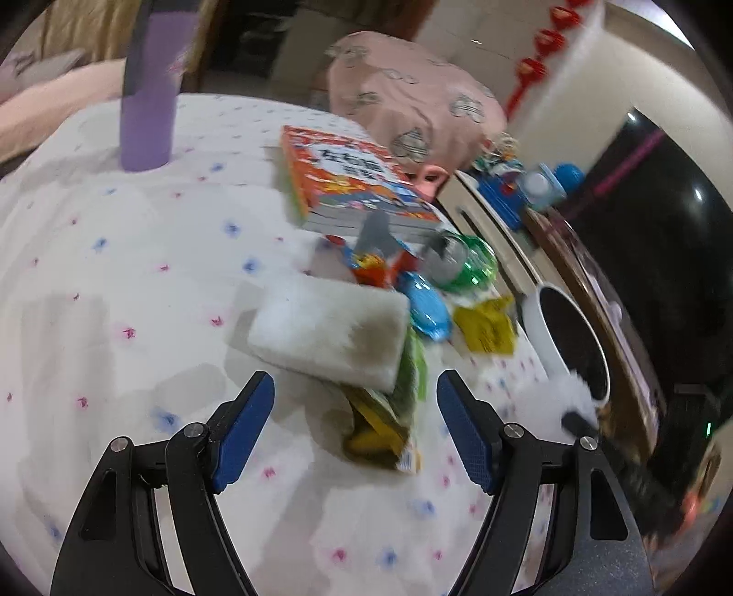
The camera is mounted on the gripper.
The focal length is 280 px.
Any idea how far the surface at <497, 86> is from the tablecloth at <115, 284>? (in centimetres) No need to be exact.
199
What's the range from the camera to the tablecloth at <115, 284>? (in centimetres) No need to be exact.
14
Tell me the distance between the camera and the surface at <497, 86>. (in centimetres) No need to be exact.
120
